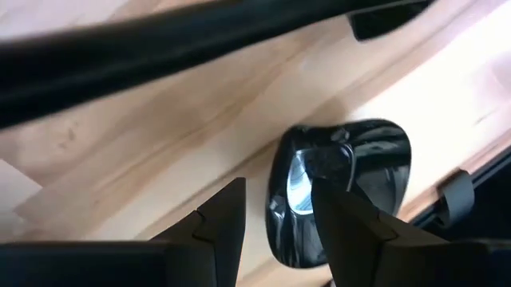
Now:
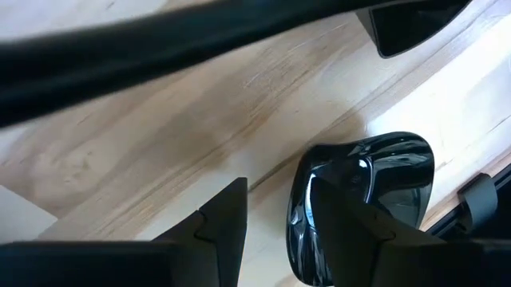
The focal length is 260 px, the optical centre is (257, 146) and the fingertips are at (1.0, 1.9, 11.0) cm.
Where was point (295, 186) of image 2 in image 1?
[274, 170]
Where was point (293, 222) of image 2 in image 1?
[271, 206]
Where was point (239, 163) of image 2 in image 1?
[223, 145]
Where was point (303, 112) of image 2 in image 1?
[286, 95]
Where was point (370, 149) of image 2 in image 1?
[349, 136]
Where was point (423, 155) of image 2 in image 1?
[396, 142]
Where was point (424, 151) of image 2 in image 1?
[398, 139]
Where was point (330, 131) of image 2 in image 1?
[313, 115]
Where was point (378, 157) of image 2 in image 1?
[358, 144]
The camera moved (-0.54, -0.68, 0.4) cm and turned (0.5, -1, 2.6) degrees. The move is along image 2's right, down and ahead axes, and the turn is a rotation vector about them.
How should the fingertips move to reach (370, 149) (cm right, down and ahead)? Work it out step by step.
Same point in image 1: (349, 136)
Lens distortion: small
Corrected for the turn = (349, 136) rotated by (-0.5, 1, -2.6) degrees = (354, 134)
Disparity in x = 354 - 370 = -16 px
Pixels from centre = 354 - 257 = 97 px
Depth = (focal length · move right - pixels from centre · move ahead) / disparity = (260 · (-0.54) - 97 · 0.4) / (-16) = (-140.4 - 38.8) / (-16) = -179.2 / (-16) = 11.2 cm
Right of the camera = (x - centre x) · depth / focal length = (370 - 257) · 11.2 / 260 = 4.9 cm
Down from the camera = (y - centre y) · depth / focal length = (149 - 146) · 11.2 / 260 = 0.1 cm
Offset = (right, down, depth) - fingertips = (4.9, 0.1, 11.2) - (1.0, 1.9, 11.0) = (3.9, -1.8, 0.2) cm
Would closing now pinch that exact spot? maybe
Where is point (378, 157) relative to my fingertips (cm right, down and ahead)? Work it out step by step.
Same point in image 1: (358, 144)
Lens distortion: small
Corrected for the turn = (358, 144) rotated by (-0.5, 1, -2.6) degrees = (363, 142)
Disparity in x = 363 - 378 = -15 px
Pixels from centre = 363 - 257 = 106 px
Depth = (focal length · move right - pixels from centre · move ahead) / disparity = (260 · (-0.54) - 106 · 0.4) / (-15) = (-140.4 - 42.4) / (-15) = -182.8 / (-15) = 12.2 cm
Right of the camera = (x - centre x) · depth / focal length = (378 - 257) · 12.2 / 260 = 5.7 cm
Down from the camera = (y - centre y) · depth / focal length = (157 - 146) · 12.2 / 260 = 0.5 cm
Offset = (right, down, depth) - fingertips = (5.7, 0.5, 12.2) - (1.0, 1.9, 11.0) = (4.7, -1.4, 1.2) cm
Would closing now pinch that exact spot? no
